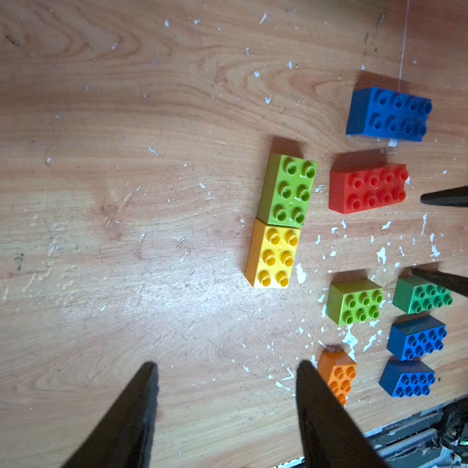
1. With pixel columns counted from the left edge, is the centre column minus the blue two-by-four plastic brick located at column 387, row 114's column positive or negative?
negative
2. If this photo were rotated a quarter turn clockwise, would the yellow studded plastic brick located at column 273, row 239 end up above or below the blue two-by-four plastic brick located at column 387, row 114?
above
